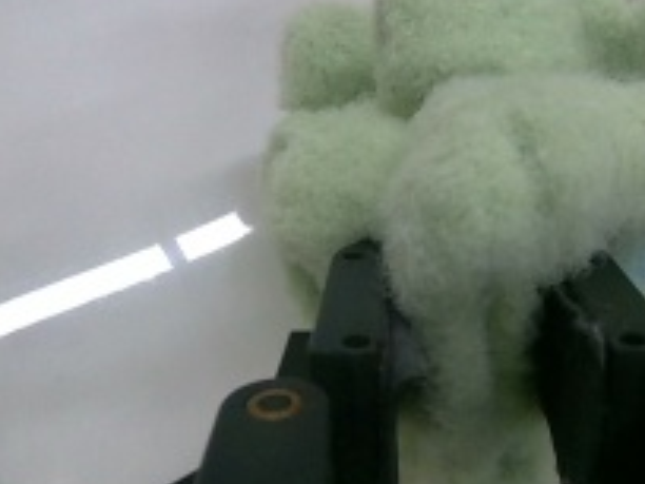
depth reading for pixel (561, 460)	7.9 cm.
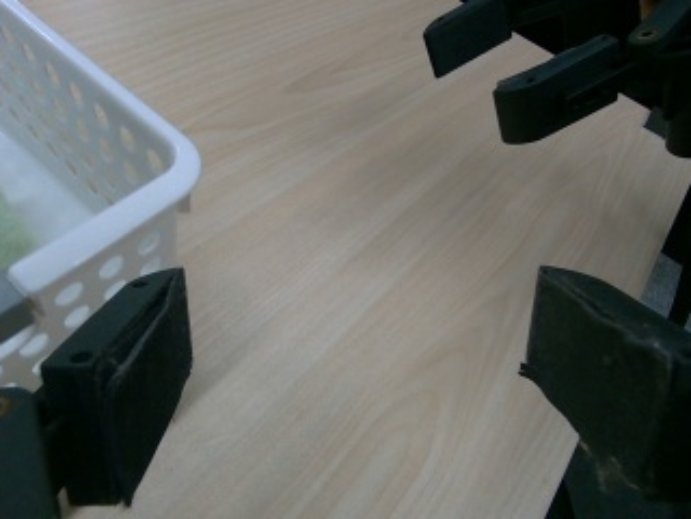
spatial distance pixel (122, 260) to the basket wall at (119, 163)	4.7 cm.
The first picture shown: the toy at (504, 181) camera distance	7.6 cm.
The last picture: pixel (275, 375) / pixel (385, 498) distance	6.4 cm.
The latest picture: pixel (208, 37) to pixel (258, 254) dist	19.6 cm.
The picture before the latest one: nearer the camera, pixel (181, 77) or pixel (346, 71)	Pixel (346, 71).
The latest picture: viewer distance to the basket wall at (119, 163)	17.4 cm.
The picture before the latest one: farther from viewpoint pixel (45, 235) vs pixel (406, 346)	Pixel (45, 235).
